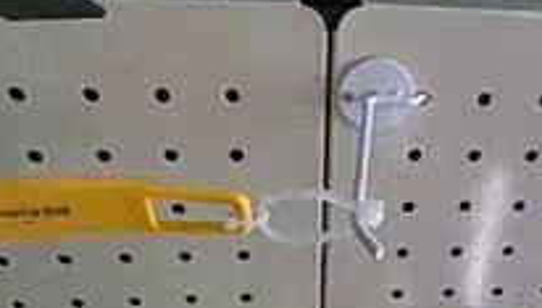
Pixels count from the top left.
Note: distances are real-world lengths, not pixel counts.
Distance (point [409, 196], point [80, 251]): 16.3 cm
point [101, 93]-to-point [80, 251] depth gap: 4.0 cm
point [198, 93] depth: 25.1 cm
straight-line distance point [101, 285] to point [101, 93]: 10.6 cm
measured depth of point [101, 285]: 30.3 cm
